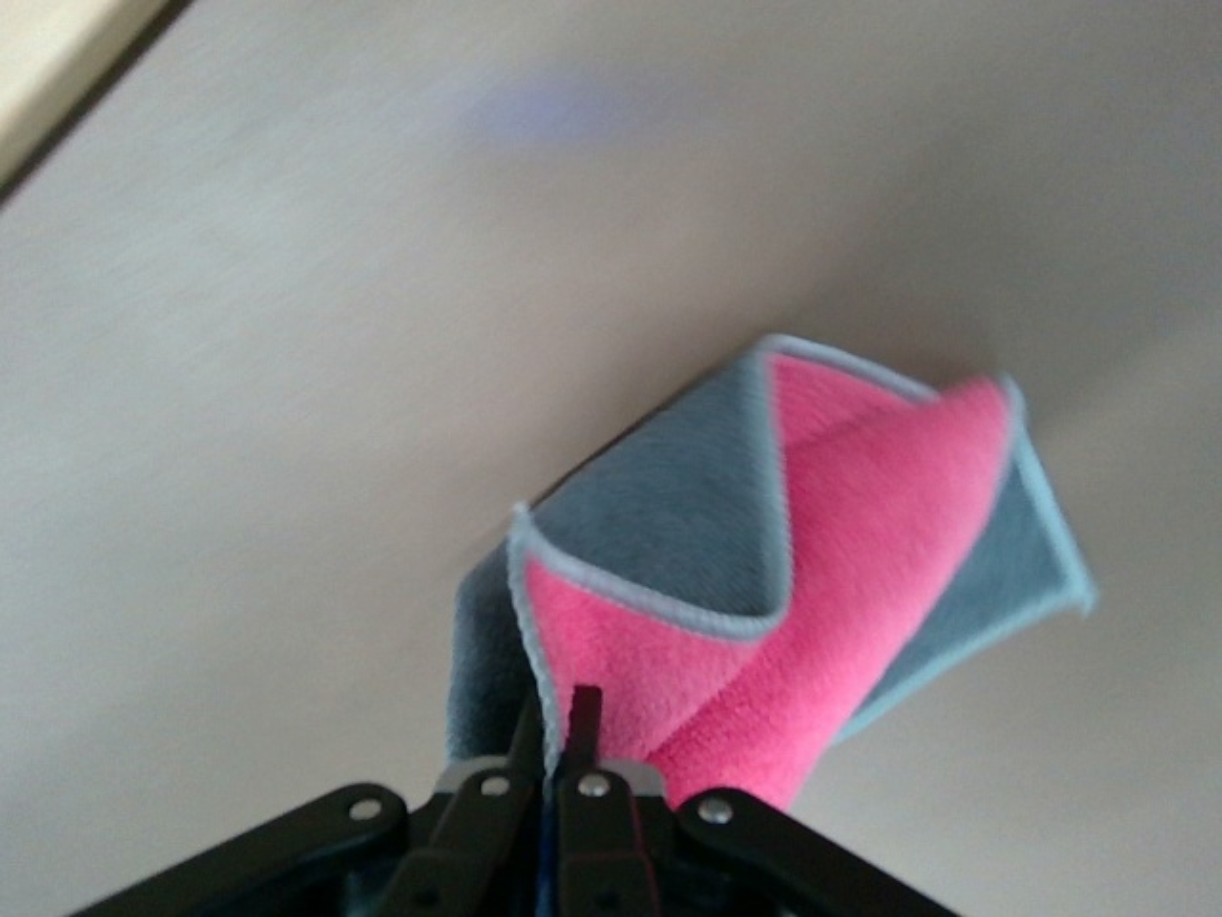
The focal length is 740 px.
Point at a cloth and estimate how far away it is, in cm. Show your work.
Pixel: (821, 526)
Edge pixels: (639, 426), (839, 733)
Size in pixels = sqrt((839 - 639)^2 + (733 - 426)^2) = 366 px
True size ≈ 9.4 cm
Depth = focal length * true size / size in pixels = 740 * 9.4 / 366 = 19.0 cm
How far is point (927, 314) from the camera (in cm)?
19.8
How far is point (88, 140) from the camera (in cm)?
17.0
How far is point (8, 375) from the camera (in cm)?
19.2
